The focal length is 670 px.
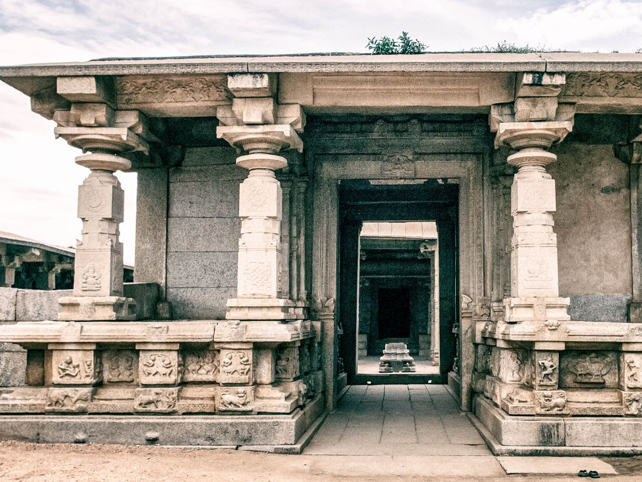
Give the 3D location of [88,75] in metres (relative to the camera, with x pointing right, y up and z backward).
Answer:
(-2.33, 1.67, -6.95)

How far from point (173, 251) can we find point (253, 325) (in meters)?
2.55

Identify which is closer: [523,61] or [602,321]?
[523,61]

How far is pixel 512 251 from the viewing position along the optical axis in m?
6.91

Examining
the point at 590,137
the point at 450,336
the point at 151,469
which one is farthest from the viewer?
the point at 450,336

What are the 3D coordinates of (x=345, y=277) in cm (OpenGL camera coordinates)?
(42, -62, -1130)

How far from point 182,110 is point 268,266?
6.57ft

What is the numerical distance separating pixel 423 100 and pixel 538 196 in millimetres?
1632

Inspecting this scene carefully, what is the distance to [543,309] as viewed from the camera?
6347 mm

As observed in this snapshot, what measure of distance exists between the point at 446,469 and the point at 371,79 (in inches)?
156

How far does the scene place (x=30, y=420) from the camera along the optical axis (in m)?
6.87

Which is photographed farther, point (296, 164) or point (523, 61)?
point (296, 164)

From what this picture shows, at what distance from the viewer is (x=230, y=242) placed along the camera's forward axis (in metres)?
8.68

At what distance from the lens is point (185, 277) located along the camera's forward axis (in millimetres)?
8764

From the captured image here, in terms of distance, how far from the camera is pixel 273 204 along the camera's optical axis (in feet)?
22.9

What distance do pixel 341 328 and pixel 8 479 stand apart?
20.2 ft

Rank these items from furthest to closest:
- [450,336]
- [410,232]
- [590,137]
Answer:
[410,232]
[450,336]
[590,137]

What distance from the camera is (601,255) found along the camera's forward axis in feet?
26.5

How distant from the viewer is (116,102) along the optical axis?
7.38 m

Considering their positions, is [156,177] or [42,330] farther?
[156,177]

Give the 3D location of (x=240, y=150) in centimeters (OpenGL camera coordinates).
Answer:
(-89, 102, -757)

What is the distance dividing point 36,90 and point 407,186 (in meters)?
5.49

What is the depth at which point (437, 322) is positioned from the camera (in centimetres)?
1451
